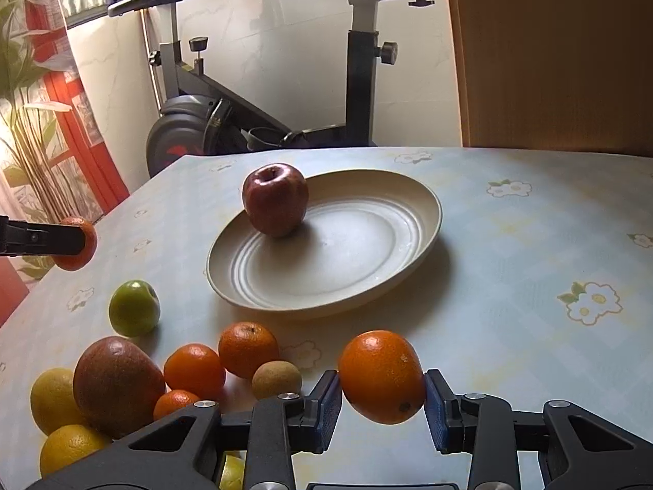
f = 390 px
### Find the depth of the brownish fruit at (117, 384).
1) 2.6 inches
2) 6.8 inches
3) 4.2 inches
2

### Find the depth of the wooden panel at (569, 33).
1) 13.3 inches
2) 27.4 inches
1

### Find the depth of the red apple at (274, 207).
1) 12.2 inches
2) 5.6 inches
1

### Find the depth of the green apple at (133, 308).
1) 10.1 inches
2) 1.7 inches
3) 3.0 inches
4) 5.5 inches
1

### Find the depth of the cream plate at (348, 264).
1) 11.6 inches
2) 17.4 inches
1

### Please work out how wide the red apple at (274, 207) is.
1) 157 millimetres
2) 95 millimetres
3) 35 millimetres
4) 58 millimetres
4

